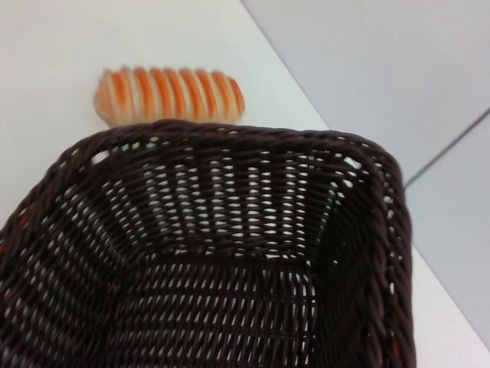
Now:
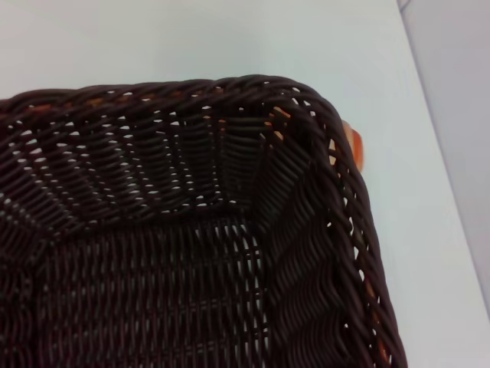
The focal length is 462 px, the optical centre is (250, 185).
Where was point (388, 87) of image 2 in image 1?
[241, 46]
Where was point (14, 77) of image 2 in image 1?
out of view
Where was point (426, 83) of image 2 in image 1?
[269, 36]
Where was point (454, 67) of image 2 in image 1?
[286, 15]
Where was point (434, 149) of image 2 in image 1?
[293, 86]
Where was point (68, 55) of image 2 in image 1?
out of view
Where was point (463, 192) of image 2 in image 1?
[326, 111]
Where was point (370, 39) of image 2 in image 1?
[213, 11]
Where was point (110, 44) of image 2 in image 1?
out of view
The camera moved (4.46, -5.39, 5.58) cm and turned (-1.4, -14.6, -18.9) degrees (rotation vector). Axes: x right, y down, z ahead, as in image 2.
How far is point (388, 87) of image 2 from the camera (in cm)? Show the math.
In image 1: (241, 46)
Lens distortion: small
With the camera's turn undone = (241, 46) rotated by (1.4, 14.6, 18.9) degrees = (410, 53)
Shift in y = 53 - 87 = -34 px
Pixels from centre = 53 - 185 = -132 px
Depth = (focal length * move down - pixels from centre * move ahead) / shift = (462 * (-5.39) - (-132) * 5.58) / (-34) = (-2490.18 - (-736.56)) / (-34) = -1753.62 / (-34) = 51.6 cm
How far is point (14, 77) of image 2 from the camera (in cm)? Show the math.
In image 1: out of view, so can't triangulate
Estimated depth ≈ 37.7 cm
